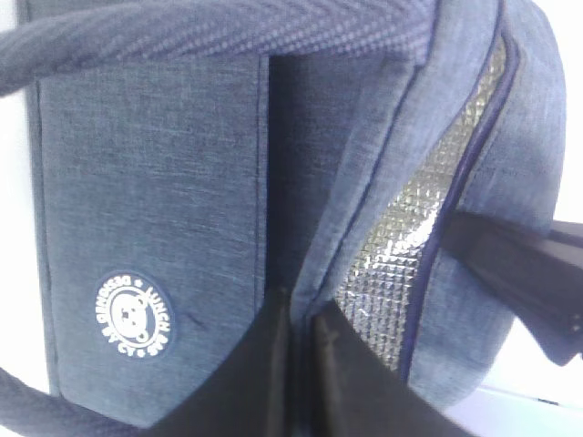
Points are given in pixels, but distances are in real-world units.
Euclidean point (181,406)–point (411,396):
3.7 centimeters
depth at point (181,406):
7.1 centimeters
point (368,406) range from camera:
7.1 centimeters
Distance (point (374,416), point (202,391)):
2.8 centimeters
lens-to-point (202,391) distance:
7.5 centimeters
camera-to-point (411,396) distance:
7.3 centimeters
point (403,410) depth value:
6.9 centimeters
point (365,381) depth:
7.8 centimeters
